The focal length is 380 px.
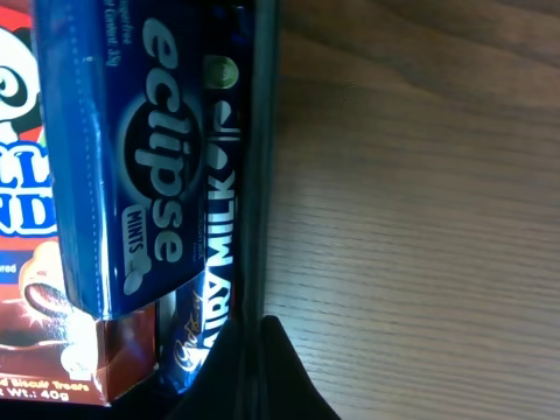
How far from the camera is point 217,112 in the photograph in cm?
11.1

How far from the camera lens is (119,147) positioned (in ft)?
0.271

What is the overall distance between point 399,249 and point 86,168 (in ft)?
0.408

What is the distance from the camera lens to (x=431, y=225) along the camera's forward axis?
158 mm

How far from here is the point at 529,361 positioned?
0.176 metres

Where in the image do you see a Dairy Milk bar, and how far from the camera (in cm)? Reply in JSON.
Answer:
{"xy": [216, 268], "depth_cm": 12.4}

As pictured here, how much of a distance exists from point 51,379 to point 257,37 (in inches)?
5.10

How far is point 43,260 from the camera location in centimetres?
10.5

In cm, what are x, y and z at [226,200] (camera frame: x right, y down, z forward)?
(-1.7, -0.3, 11.9)

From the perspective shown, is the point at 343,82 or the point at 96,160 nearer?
the point at 96,160

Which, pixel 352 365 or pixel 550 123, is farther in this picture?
pixel 352 365

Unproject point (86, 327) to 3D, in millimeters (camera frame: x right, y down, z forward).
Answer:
(-60, 37, 113)

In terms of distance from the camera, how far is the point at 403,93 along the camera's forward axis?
5.70 inches

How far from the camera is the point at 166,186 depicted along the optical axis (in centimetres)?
9.8

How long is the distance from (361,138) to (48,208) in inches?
4.36

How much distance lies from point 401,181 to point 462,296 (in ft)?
0.190

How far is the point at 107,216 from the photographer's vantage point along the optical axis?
84 mm

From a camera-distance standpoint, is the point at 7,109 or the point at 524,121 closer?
the point at 7,109
